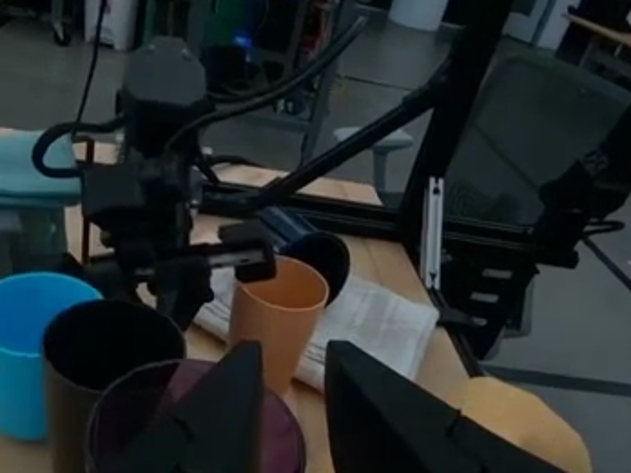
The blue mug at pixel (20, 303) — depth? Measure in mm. 411
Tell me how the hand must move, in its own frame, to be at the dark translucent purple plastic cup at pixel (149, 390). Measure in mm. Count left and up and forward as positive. (57, -91, 143)
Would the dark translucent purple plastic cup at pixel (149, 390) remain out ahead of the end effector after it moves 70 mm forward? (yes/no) yes
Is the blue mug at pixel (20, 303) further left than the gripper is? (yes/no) yes
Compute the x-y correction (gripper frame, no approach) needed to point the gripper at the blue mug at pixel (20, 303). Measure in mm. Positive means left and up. (171, -106)
